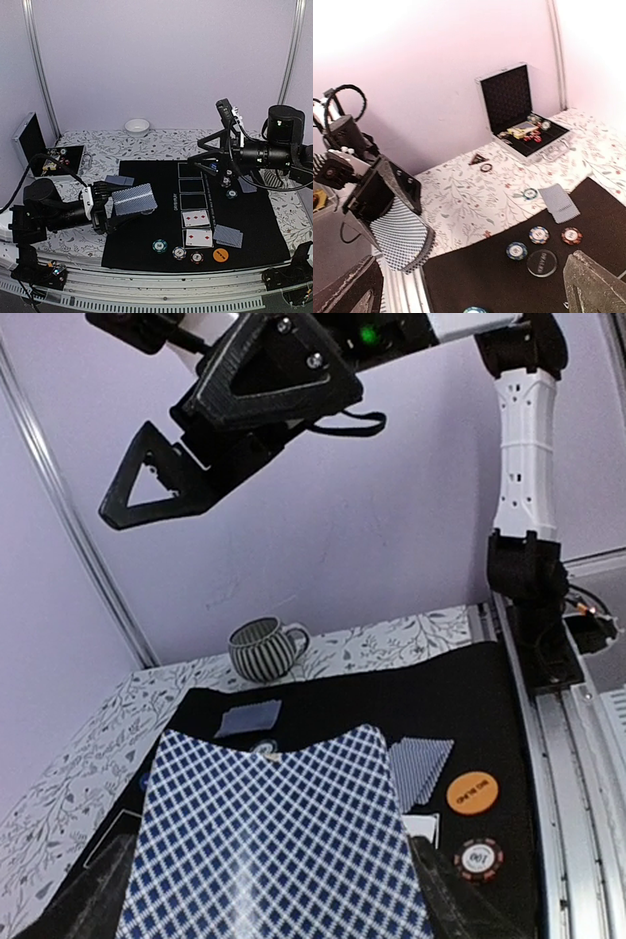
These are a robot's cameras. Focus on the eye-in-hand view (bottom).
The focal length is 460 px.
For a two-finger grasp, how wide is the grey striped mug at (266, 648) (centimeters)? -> 12.8 cm
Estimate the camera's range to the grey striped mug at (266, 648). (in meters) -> 0.691 m
